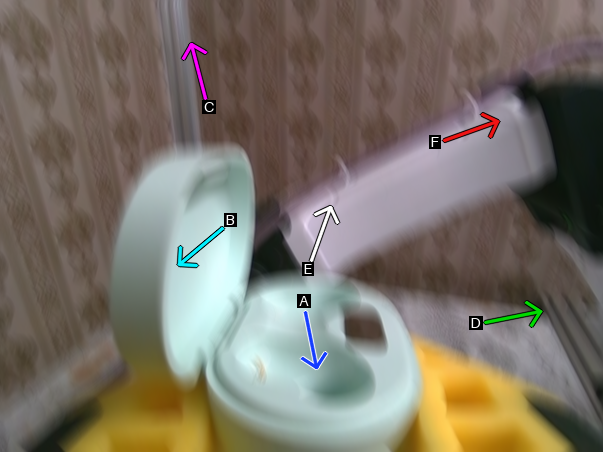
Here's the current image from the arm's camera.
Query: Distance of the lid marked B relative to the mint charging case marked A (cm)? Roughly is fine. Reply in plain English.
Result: The lid marked B lies at a distance from the mint charging case marked A of about 3 cm.
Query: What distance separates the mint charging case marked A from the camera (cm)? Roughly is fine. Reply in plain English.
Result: The photo places the mint charging case marked A at a depth of 7 cm.
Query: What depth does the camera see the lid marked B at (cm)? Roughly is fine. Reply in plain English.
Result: Along the camera's viewing axis, the lid marked B is 7 cm out.
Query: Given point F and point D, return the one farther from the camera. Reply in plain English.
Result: Of point F and point D, the more distant from the viewpoint is point D.
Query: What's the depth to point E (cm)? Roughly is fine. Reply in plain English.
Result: The depth of point E is 24 cm.
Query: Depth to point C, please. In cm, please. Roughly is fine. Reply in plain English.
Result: Judging by eye, point C is 71 cm from the camera.
